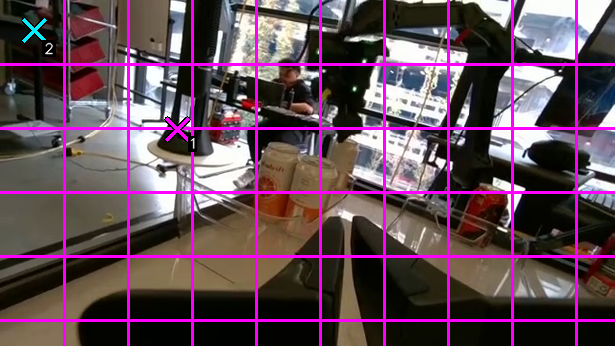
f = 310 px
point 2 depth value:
2.5 m
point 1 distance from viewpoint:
1.4 m
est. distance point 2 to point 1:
2.2 m
